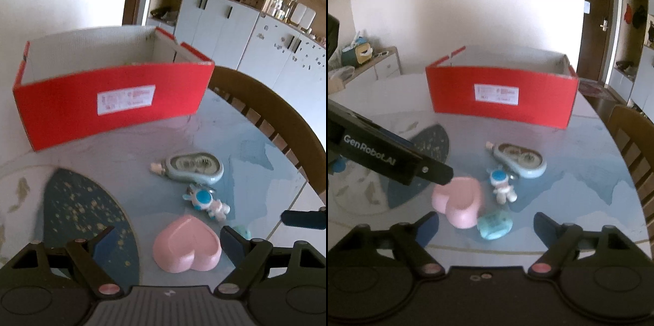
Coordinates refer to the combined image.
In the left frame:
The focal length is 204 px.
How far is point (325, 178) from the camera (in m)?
0.346
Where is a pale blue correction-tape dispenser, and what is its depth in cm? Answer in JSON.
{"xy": [193, 168], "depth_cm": 26.6}
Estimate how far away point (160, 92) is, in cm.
27.1
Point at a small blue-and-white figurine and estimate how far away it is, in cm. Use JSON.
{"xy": [205, 202], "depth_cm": 23.4}
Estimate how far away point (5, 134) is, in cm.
24.9
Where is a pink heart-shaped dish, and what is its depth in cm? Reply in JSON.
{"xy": [188, 251], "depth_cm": 19.1}
